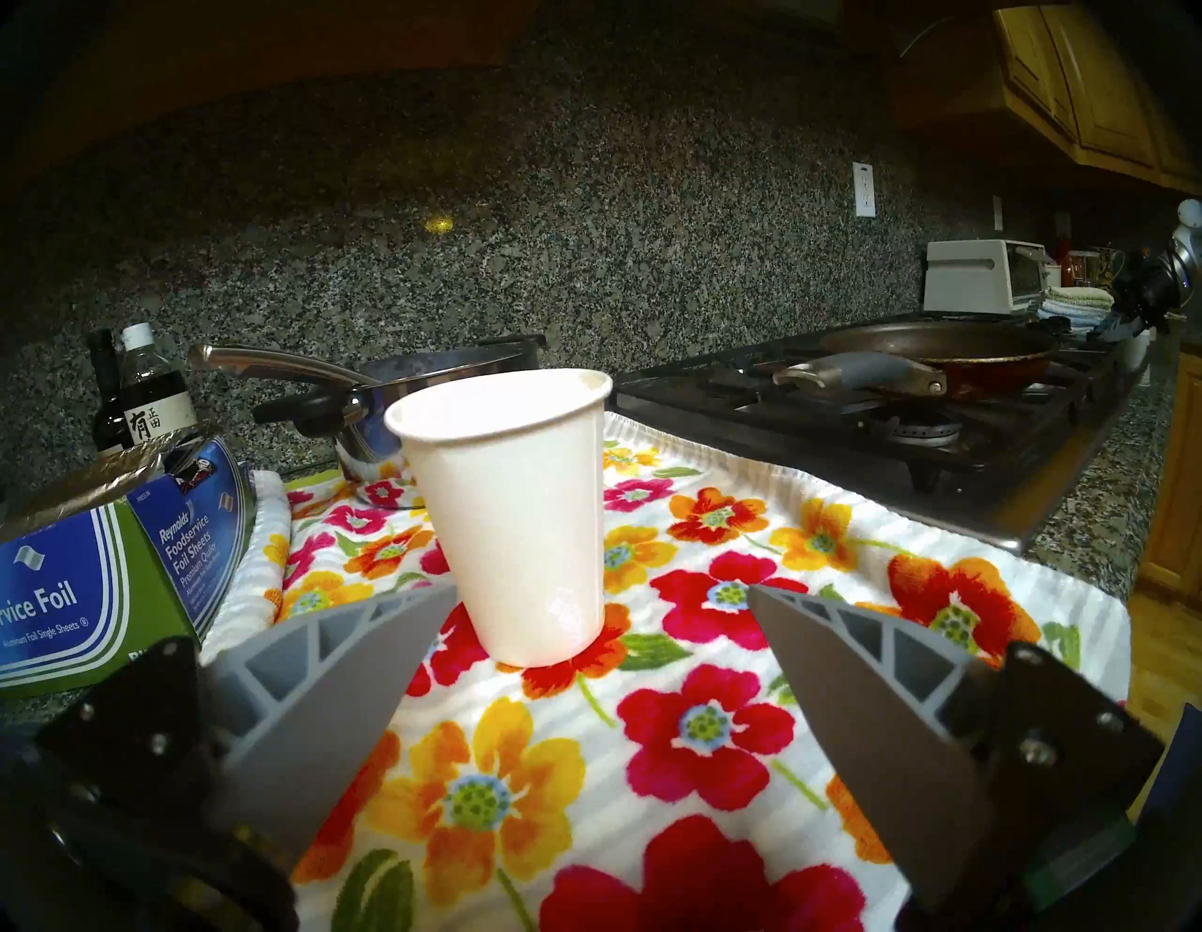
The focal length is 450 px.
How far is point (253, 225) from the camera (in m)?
0.44
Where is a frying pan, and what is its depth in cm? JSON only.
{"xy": [958, 361], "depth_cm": 29.4}
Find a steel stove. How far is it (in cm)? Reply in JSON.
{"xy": [987, 467], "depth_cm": 23.1}
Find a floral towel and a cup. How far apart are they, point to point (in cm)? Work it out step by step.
Floral towel: pixel (644, 781), depth ≈ 13.0 cm
Cup: pixel (503, 451), depth ≈ 13.6 cm
Gap across the image ≈ 10.8 cm
Depth gap = 13.6 - 13.0 = 0.6 cm
Straight-line distance = √(gap across the image² + depth gap²) = √(10.8² + 0.6²) = 10.8 cm
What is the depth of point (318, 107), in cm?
43.6
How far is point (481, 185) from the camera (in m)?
0.55
